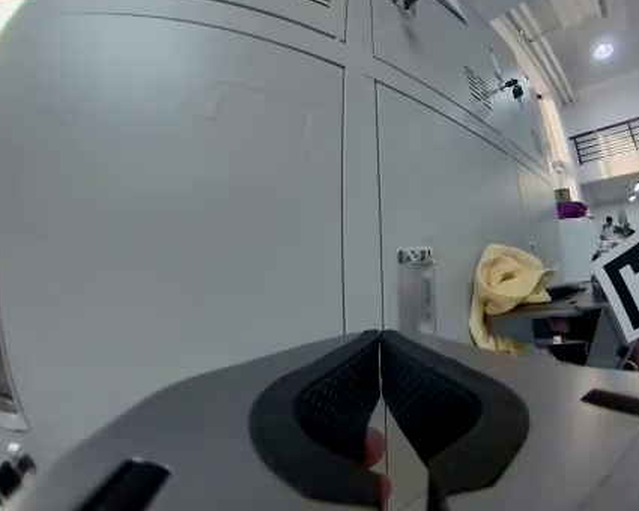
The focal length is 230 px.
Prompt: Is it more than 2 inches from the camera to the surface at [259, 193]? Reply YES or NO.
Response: YES

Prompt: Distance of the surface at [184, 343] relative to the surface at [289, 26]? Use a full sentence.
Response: The segment joining the surface at [289, 26] and the surface at [184, 343] has a length of 8.8 inches.

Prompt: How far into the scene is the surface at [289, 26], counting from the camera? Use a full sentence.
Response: The camera depth at the surface at [289, 26] is 5.0 inches.

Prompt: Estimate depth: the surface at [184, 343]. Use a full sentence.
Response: The distance from the camera to the surface at [184, 343] comes out to 4.4 inches.

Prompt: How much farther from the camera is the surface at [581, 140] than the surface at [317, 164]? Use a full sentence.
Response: From the viewpoint, the surface at [581, 140] is farther than the surface at [317, 164] by approximately 112.2 inches.

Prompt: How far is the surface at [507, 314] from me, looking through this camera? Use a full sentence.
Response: Relative to the camera, the surface at [507, 314] sits at a depth of 6.3 inches.

